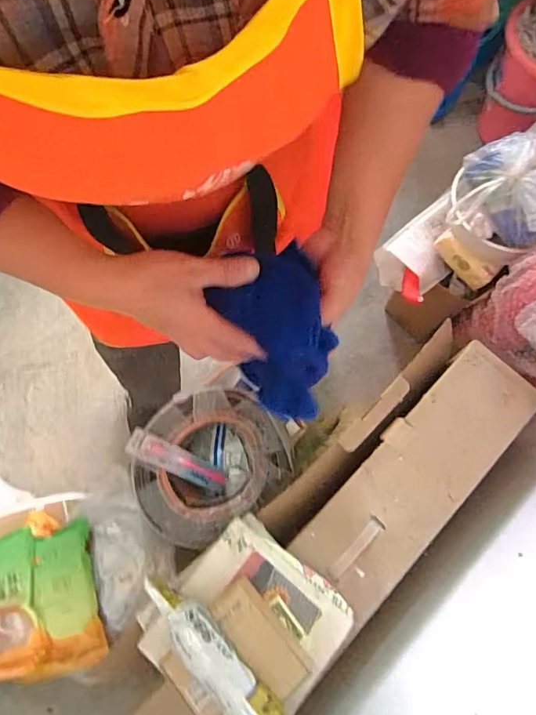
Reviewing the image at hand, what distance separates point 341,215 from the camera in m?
0.389

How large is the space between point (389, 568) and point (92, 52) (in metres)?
0.716

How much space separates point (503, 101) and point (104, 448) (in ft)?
4.324

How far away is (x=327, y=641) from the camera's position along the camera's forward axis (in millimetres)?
653

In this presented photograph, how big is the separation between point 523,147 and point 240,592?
0.855 metres

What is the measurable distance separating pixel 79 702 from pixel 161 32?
1.239m

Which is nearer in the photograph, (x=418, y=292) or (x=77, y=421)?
(x=418, y=292)

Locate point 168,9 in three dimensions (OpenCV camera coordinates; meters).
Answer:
(-0.040, -0.143, 0.178)

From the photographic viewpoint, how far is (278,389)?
398mm

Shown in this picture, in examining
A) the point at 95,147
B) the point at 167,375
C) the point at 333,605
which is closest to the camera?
the point at 95,147

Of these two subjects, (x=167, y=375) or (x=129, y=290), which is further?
(x=167, y=375)

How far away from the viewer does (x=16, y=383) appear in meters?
1.169

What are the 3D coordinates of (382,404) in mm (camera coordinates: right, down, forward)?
(193, 76, 763)

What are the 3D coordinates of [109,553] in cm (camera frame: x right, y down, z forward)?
(-26.2, 32.4, 80.5)

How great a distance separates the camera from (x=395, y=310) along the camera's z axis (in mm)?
1136

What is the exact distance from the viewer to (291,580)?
684 mm

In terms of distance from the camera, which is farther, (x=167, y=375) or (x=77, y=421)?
(x=77, y=421)

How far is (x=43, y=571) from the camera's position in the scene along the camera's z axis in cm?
77.5

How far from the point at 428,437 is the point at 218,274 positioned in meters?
0.530

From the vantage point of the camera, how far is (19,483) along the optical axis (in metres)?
1.090

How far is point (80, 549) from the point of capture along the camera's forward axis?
789 millimetres

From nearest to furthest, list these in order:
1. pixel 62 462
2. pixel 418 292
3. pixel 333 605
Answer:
pixel 333 605 < pixel 418 292 < pixel 62 462

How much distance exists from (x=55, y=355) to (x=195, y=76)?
113.5cm
